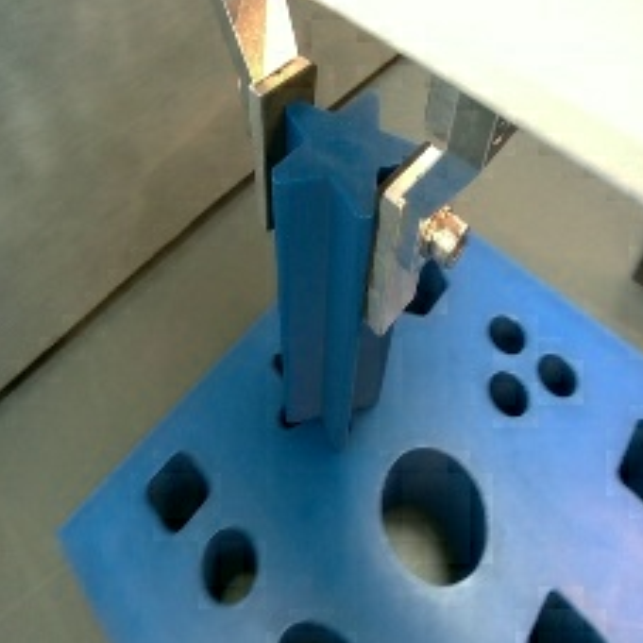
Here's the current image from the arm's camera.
From where this photo was taken, how far away is the spot at (590, 375)? Tell me briefly.
Roughly 8 in from the viewpoint.
From where this photo was taken, how far away is the spot at (137, 140)? Tell me briefly.
Roughly 12 in from the viewpoint.
From where this photo was taken, how far away is the spot at (182, 429)? Tell me briefly.
Roughly 8 in from the viewpoint.
From where this photo was taken, how far away is the spot at (242, 542)? Tell me briefly.
Roughly 7 in from the viewpoint.
From where this photo was taken, how far away is the spot at (315, 191)? Tell me briefly.
Roughly 5 in from the viewpoint.
From where this photo was taken, how far away is the spot at (83, 310)? Tell me briefly.
Roughly 11 in from the viewpoint.
camera to the spot at (253, 24) distance pls
Tell me briefly.
5 in, roughly.
In the actual world, the spot at (137, 140) is how far from the spot at (315, 191)? Tell me briefly.
roughly 9 in
